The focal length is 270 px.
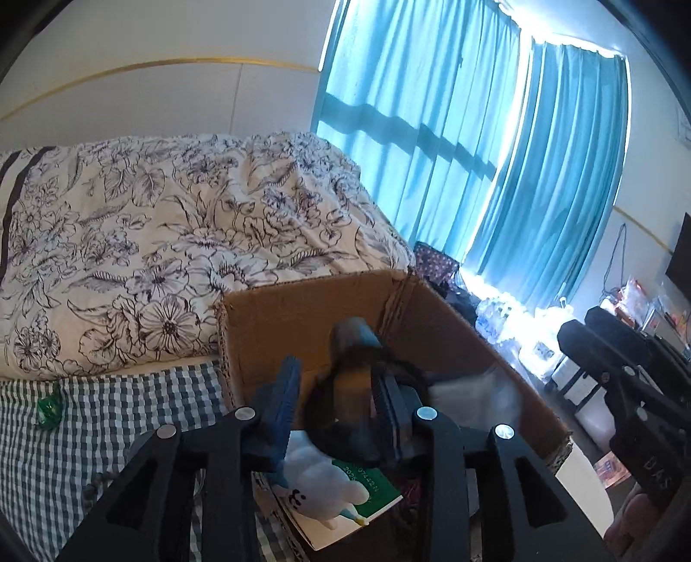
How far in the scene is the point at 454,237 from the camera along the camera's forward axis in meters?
1.90

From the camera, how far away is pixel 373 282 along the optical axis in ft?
0.98

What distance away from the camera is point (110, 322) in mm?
262

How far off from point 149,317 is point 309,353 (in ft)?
0.72

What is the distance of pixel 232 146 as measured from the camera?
532mm

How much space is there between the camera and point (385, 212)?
147.2 centimetres

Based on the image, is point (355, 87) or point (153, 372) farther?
point (355, 87)

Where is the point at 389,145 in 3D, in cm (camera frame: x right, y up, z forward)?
(29.0, 79.9, 122.4)

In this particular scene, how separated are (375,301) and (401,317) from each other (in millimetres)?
47

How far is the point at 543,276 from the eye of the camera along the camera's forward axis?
152.2 cm

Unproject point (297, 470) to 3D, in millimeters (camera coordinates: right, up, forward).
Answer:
(-22, -104, 134)

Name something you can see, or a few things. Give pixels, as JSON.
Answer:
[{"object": "checked counter", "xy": [108, 411]}, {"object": "dark jar", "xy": [359, 381]}]

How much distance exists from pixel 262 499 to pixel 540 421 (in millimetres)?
239

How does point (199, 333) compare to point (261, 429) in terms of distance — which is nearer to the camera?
point (261, 429)

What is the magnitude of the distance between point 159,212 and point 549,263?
7.132ft

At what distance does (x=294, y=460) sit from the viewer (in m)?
0.14

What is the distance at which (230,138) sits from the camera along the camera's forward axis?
57.4 cm

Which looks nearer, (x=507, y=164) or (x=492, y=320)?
(x=492, y=320)
